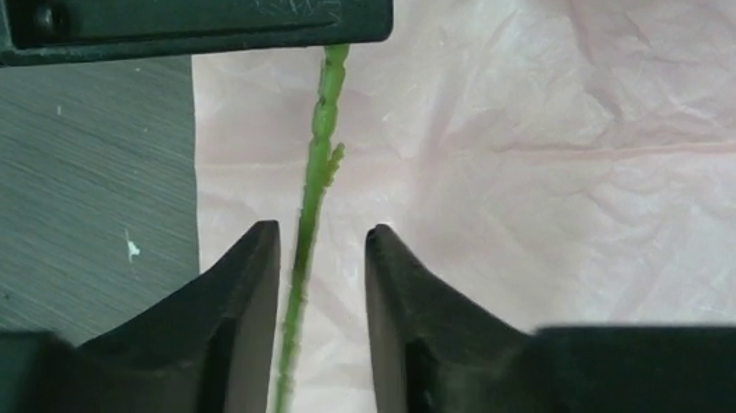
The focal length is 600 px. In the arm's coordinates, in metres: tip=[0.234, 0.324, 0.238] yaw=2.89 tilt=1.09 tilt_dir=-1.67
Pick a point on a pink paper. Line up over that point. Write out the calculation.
Pink paper: pixel (635, 118)
Spot straight below the gripper: (426, 264)
Offset right in the image ≈ 0.119 m
Offset up in the image ≈ 0.078 m
Image right, in the arm's axes = (cos(yaw), sin(yaw)) = (cos(2.89), sin(2.89)) = (-0.969, 0.249)
Image up, in the arm's axes = (-sin(yaw), cos(yaw)) = (-0.249, -0.969)
Move = offset right · image right + offset up · image up = 0.119 · (-0.969, 0.249) + 0.078 · (-0.249, -0.969) = (-0.135, -0.046) m
New position = tip + move = (0.234, 0.324) + (-0.135, -0.046) = (0.099, 0.278) m
Distance to move = √((-0.135)² + (-0.046)²) = 0.143 m
Lined up before the move (within 0.02 m)? 0.143 ≥ 0.02, so no
